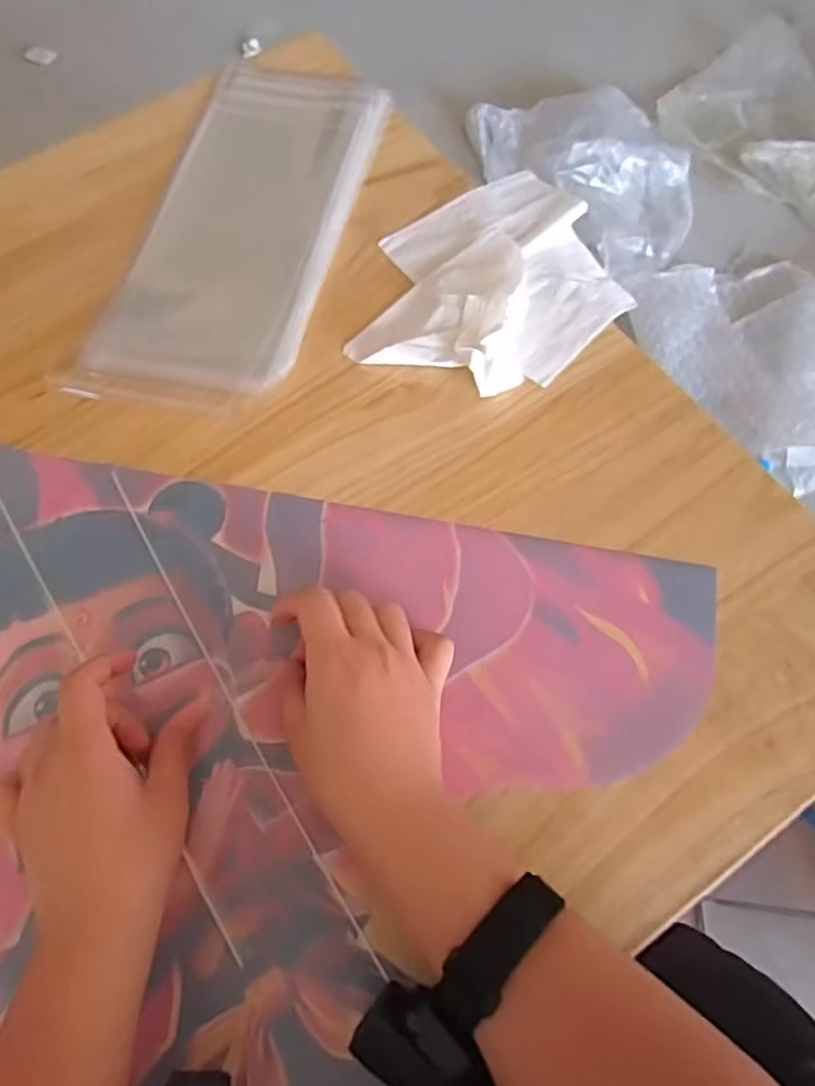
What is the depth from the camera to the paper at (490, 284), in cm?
57.4
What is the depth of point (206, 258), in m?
0.58
